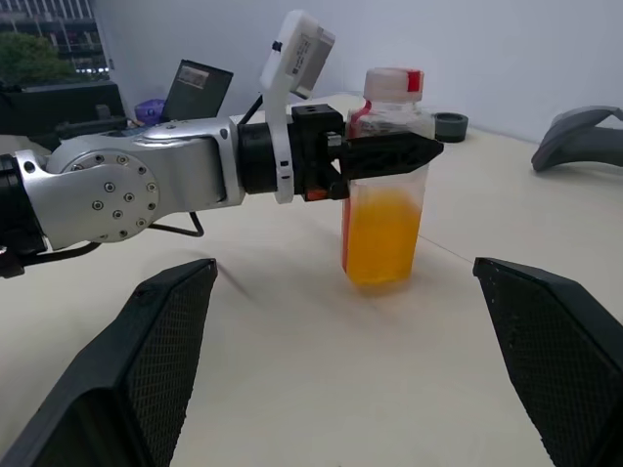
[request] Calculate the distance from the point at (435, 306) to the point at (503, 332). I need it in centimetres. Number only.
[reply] 23.4
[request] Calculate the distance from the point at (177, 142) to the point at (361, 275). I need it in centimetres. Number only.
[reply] 18.4
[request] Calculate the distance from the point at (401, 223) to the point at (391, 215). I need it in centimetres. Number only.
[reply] 1.3
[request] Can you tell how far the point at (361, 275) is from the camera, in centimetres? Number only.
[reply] 33.4
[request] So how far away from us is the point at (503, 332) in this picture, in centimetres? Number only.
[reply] 9.0
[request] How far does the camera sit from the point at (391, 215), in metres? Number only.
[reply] 0.298
